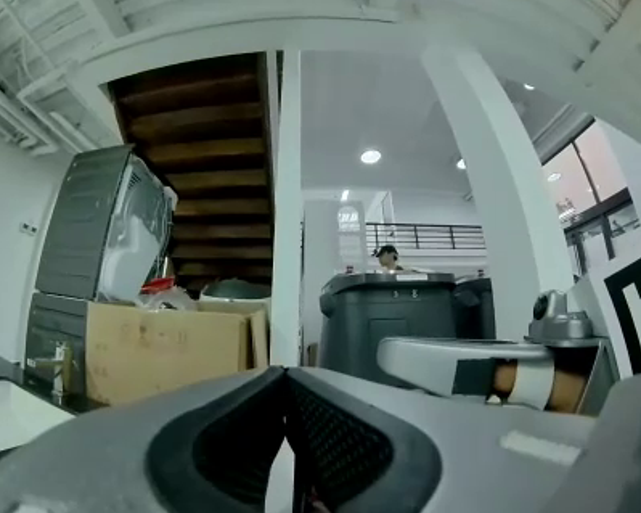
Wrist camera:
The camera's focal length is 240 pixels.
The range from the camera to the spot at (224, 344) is 54.8 cm.
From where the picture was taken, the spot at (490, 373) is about 10.2 cm away.
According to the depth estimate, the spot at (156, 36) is 88.8 cm from the camera.
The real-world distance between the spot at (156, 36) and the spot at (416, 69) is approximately 438.1 cm.
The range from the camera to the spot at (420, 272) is 88.9 cm.
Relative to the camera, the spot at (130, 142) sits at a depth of 150.4 cm.
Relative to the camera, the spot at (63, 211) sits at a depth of 82.8 cm.
